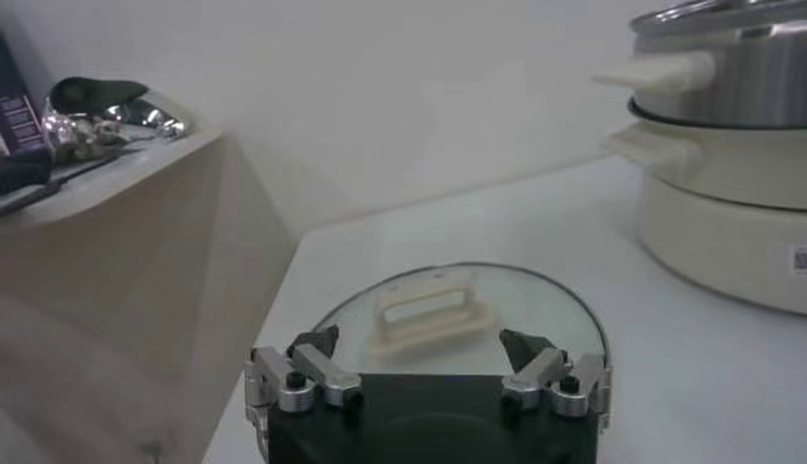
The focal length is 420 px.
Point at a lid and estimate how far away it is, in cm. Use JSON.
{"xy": [421, 324], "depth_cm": 35.0}
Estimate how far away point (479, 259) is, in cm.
49.3
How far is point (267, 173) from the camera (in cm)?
67.9
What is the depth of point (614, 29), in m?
0.60
